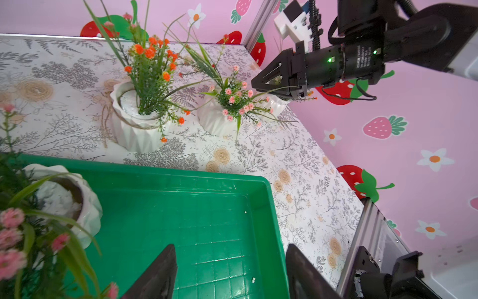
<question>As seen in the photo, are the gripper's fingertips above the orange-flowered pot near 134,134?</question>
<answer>No.</answer>
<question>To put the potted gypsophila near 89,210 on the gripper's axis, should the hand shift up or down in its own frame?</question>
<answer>Down.</answer>
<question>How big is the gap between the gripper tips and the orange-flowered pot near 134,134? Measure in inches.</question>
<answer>9.1 inches.</answer>
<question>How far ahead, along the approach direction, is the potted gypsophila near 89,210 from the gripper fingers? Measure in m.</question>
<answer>0.069 meters.</answer>
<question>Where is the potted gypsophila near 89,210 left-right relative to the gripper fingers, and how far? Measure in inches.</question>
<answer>5.9 inches left.</answer>
